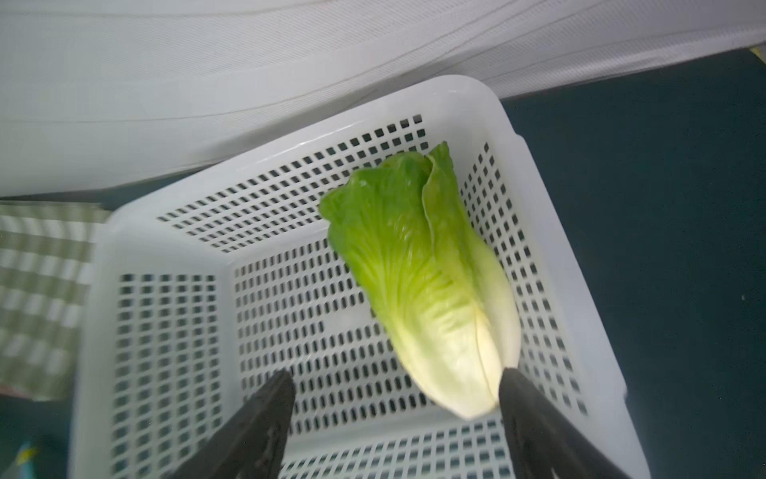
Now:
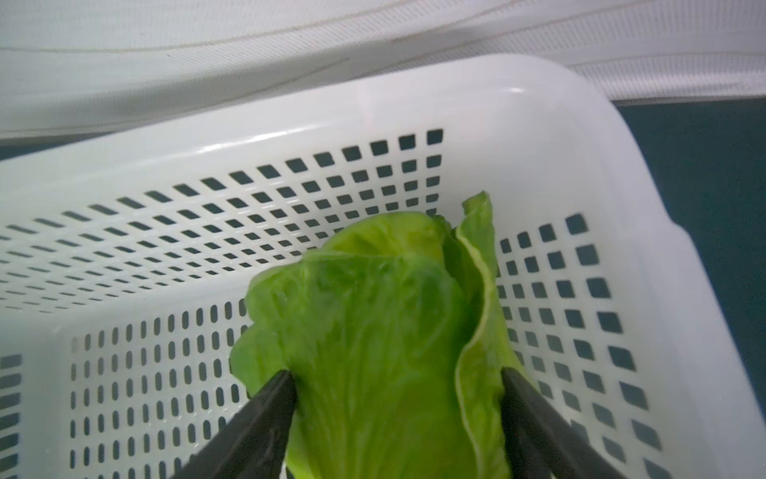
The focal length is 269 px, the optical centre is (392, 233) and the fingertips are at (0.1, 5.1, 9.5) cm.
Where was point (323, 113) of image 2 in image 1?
[364, 115]
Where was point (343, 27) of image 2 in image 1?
[372, 74]
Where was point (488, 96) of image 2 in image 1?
[439, 95]
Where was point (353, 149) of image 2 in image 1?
[379, 130]
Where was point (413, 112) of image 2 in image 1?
[406, 108]
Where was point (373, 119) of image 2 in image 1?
[387, 114]
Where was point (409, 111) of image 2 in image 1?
[404, 107]
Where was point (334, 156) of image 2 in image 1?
[371, 135]
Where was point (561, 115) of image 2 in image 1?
[472, 99]
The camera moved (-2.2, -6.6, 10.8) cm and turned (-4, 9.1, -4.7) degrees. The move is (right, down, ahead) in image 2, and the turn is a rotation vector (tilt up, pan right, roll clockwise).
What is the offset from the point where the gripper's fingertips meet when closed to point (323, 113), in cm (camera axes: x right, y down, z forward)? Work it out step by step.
Same point in image 1: (364, 115)
Lens distortion: small, but non-square pixels can throw off triangulation
Estimated depth ≈ 9.2 cm
Right of the camera ≈ -2.4 cm
Down from the camera ≈ -3.8 cm
From the fingertips = (right, down, depth) - fingertips = (-2.4, -3.8, 9.2) - (0.1, 5.1, 9.5) = (-2.5, -8.9, -0.3) cm
Between the fingers? no
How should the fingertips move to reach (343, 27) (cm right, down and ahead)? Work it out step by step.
Same point in image 1: (372, 74)
Lens distortion: small, but non-square pixels can throw off triangulation
Estimated depth ≈ 16.3 cm
Right of the camera ≈ -3.0 cm
Down from the camera ≈ -11.7 cm
From the fingertips = (right, down, depth) - fingertips = (-3.0, -11.7, 16.3) - (0.1, 5.1, 9.5) = (-3.1, -16.8, 6.8) cm
Between the fingers? no
